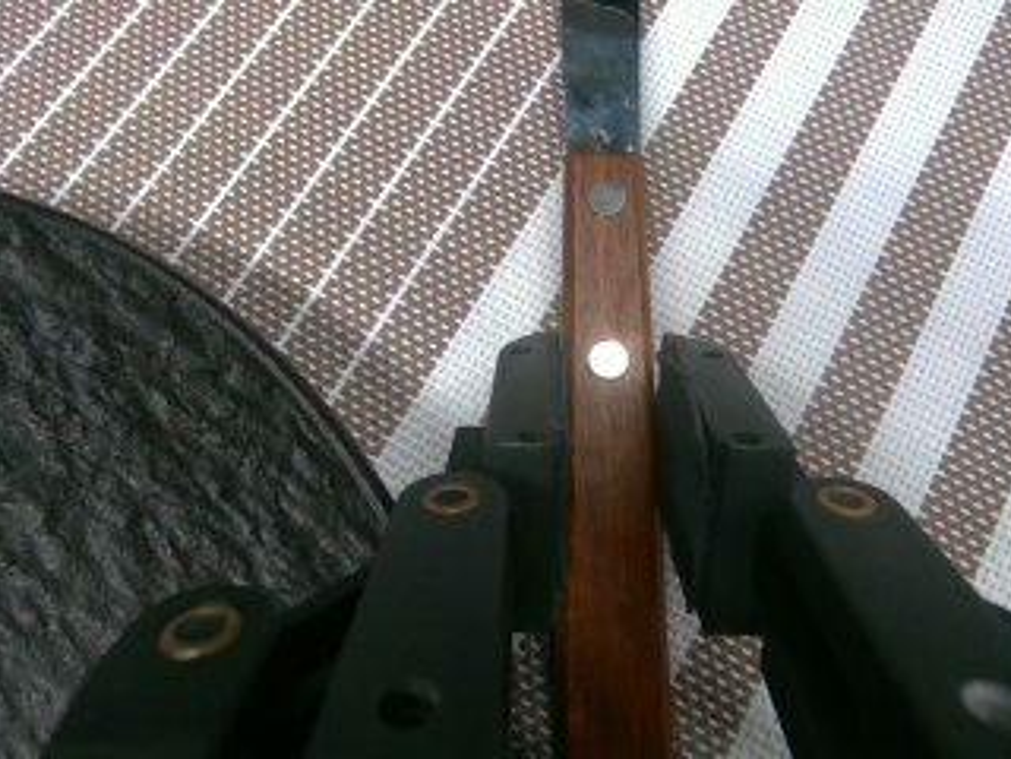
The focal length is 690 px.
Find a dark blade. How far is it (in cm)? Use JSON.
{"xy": [608, 99], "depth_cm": 10.7}
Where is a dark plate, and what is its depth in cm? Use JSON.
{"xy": [124, 466], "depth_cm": 9.4}
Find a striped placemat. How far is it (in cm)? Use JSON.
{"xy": [939, 181], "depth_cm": 12.4}
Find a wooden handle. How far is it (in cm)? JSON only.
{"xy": [608, 630], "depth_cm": 8.3}
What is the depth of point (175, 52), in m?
0.13
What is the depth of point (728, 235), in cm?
12.1
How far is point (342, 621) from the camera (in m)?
0.07
